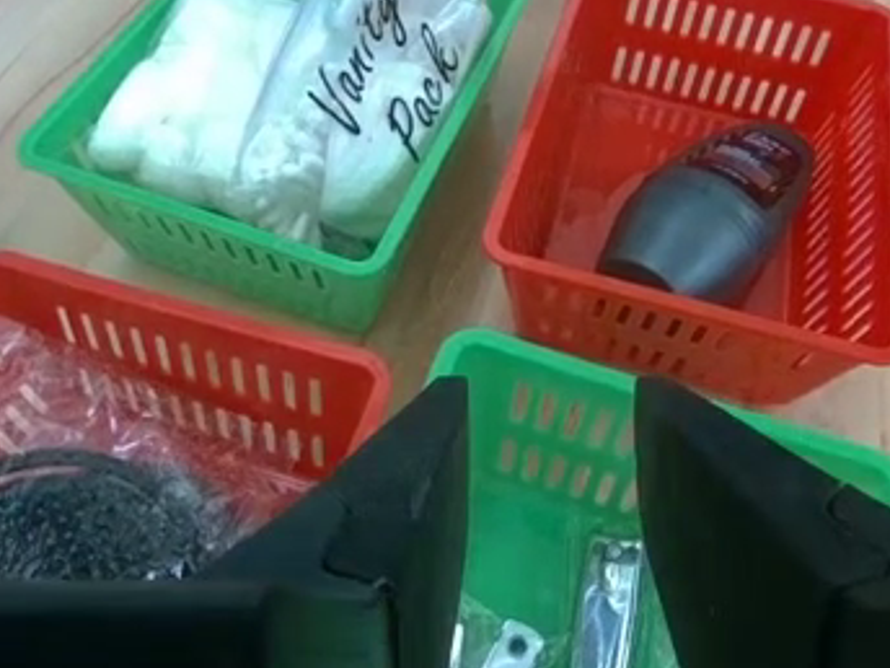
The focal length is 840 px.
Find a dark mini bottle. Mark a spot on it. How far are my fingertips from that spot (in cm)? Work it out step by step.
Where the fingertips would meet: at (564, 413), depth ≈ 11.0 cm
Dark mini bottle: at (702, 221), depth ≈ 25.0 cm
Ahead = object depth − fingertip depth = 25.0 − 11.0 = 14.0 cm
Right of the fingertips ≈ 5.4 cm
Down from the fingertips ≈ -3.3 cm
Distance = √(ahead² + right² + down²) = √(14.0² + 5.4² + (-3.3)²) = 15.4 cm
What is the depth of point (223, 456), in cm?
23.5
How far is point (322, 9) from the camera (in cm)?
21.2
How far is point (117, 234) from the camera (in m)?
0.267
